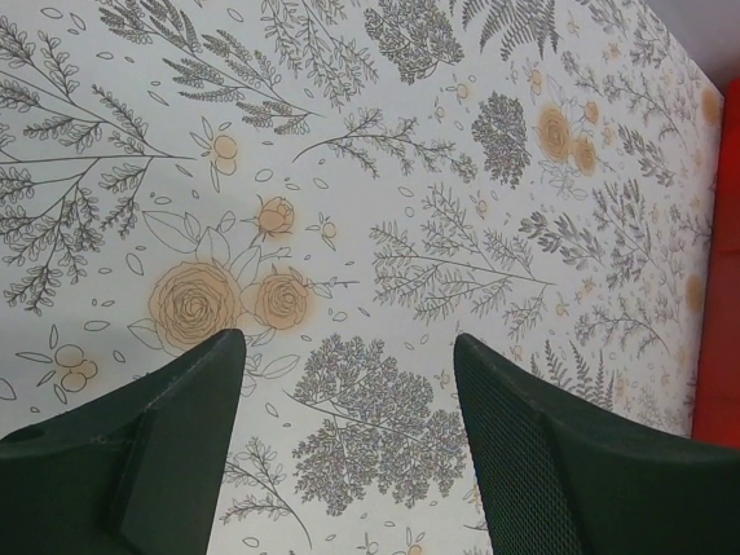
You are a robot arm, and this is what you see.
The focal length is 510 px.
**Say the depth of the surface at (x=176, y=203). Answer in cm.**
Roughly 20.9 centimetres

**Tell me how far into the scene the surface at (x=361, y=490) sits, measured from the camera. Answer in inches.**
Roughly 10.3 inches

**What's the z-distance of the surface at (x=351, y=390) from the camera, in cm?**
Roughly 26.0 centimetres

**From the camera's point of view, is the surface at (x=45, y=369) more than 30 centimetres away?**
No

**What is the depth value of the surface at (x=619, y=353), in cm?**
Roughly 42.3 centimetres

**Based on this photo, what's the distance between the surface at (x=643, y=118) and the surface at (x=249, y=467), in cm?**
Roughly 44.2 centimetres

